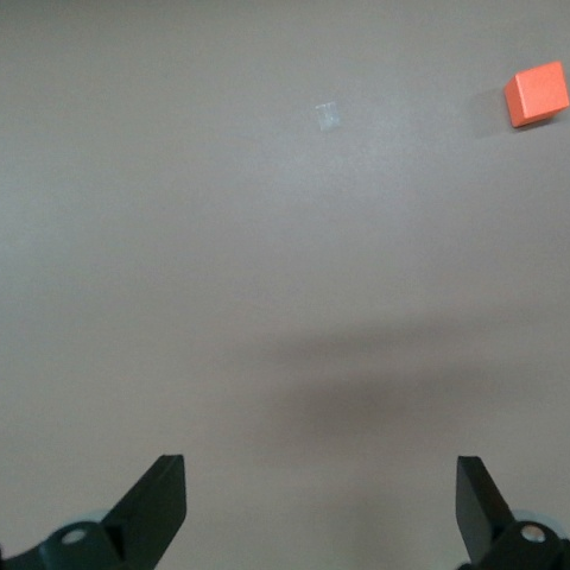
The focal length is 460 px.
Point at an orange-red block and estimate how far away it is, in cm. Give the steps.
Position in the image: (536, 94)
Endpoints: (529, 69), (543, 117)
Size in pixels = sqrt((543 - 529)^2 + (117 - 69)^2) = 50 px
Physical size: about 5.4 cm
Distance from the camera = focal length * physical size / size in pixels = 460 * 5.4 / 50 = 49.7 cm
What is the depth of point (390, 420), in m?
0.60
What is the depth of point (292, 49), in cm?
54.8
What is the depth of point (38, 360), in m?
0.62
